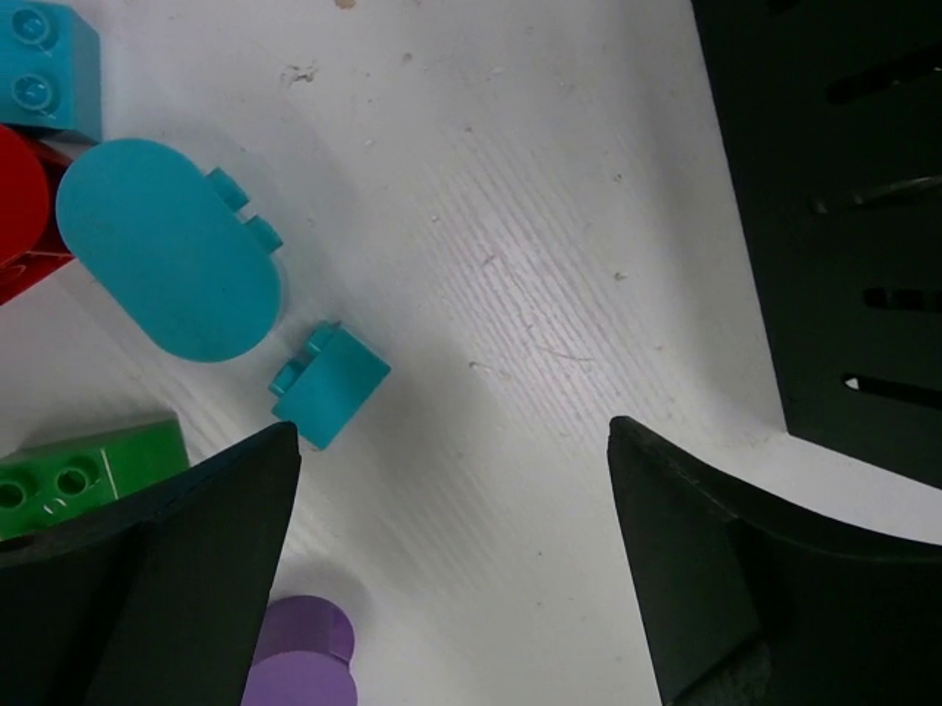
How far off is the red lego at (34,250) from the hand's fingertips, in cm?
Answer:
11.7
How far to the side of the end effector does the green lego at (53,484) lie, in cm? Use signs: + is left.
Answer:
11.4
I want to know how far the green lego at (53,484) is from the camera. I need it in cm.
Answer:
16.3
